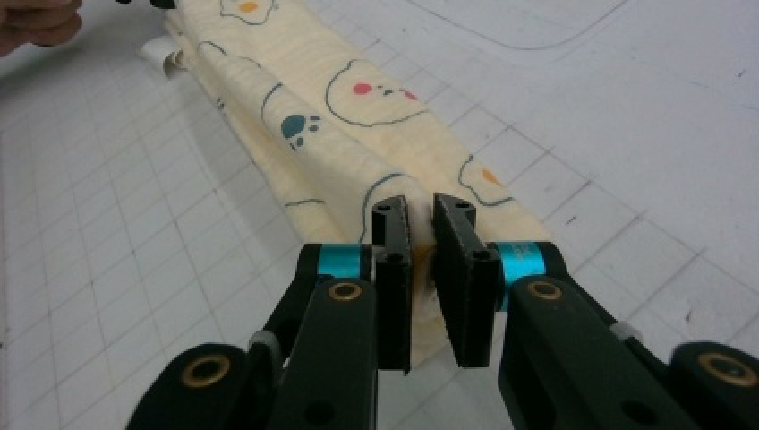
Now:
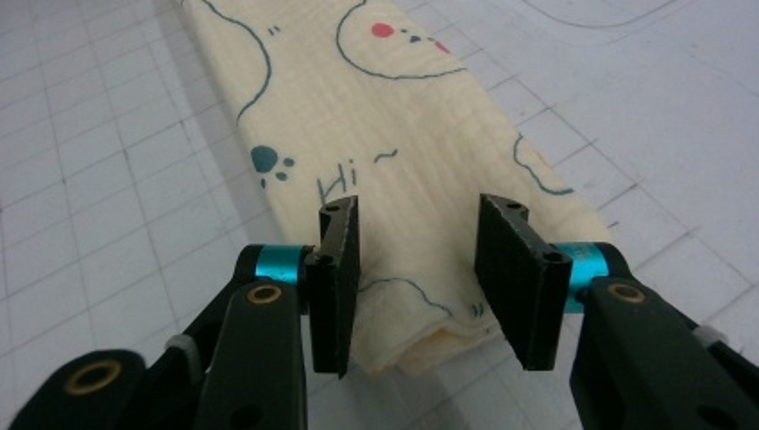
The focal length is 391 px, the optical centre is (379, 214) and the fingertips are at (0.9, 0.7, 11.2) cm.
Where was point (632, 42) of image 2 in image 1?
[579, 54]
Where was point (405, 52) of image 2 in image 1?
[379, 104]
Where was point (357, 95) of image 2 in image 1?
[341, 142]
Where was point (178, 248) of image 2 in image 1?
[223, 292]
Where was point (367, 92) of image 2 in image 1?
[349, 138]
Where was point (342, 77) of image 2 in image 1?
[334, 133]
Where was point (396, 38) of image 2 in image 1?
[373, 93]
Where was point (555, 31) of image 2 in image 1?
[510, 57]
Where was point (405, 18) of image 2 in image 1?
[381, 76]
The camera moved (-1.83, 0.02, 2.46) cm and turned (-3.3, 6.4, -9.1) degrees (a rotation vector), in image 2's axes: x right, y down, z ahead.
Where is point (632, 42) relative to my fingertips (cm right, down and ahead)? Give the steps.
Same point in image 1: (579, 54)
Lens distortion: small
Corrected for the turn = (579, 54) rotated by (3.3, -6.4, 9.1) degrees = (554, 66)
Parallax in x = 554 - 632 = -78 px
Pixels from centre = 554 - 379 = 175 px
Depth = (focal length * move right - pixels from centre * move ahead) / parallax = (391 * (-1.83) - 175 * 2.46) / (-78) = (-715.53 - 430.5) / (-78) = -1146.03 / (-78) = 14.7 cm
Right of the camera ≈ 9.7 cm
Down from the camera ≈ -6.6 cm
From the fingertips = (right, down, depth) - fingertips = (9.7, -6.6, 14.7) - (0.9, 0.7, 11.2) = (8.8, -7.3, 3.5) cm
If I closed now, would that point be between the fingertips? no
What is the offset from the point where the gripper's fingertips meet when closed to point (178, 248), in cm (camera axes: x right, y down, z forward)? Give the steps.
Same point in image 1: (223, 292)
Lens distortion: small, but there's too little parallax to triangulate reliably
Estimated depth ≈ 12.7 cm
Right of the camera = (x - centre x) * depth / focal length = (178 - 379) * 12.7 / 391 = -6.5 cm
Down from the camera = (y - centre y) * depth / focal length = (248 - 214) * 12.7 / 391 = 1.1 cm
From the fingertips = (right, down, depth) - fingertips = (-6.5, 1.1, 12.7) - (0.9, 0.7, 11.2) = (-7.4, 0.4, 1.5) cm
If I closed now, would that point be between the fingertips? no
